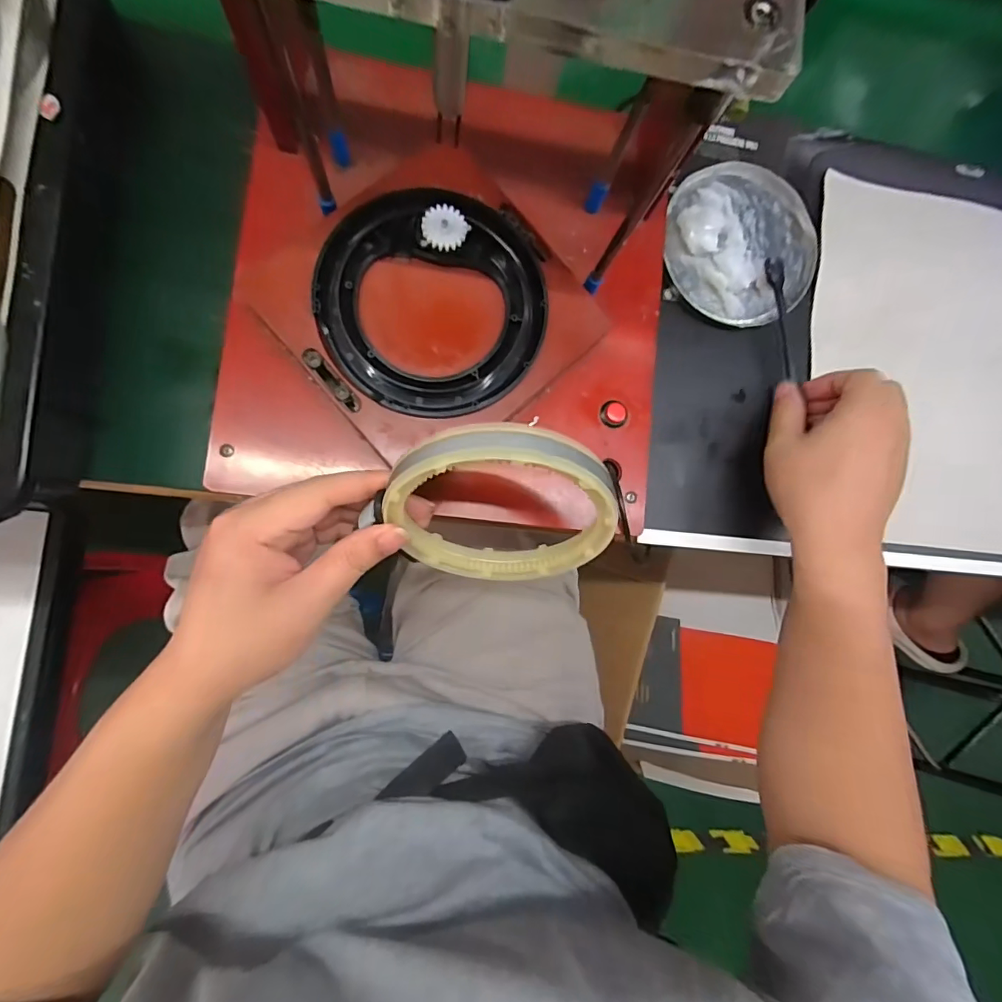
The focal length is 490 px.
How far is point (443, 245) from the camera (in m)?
0.279
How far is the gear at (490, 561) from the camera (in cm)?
26.2
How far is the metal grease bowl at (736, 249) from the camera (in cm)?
40.1
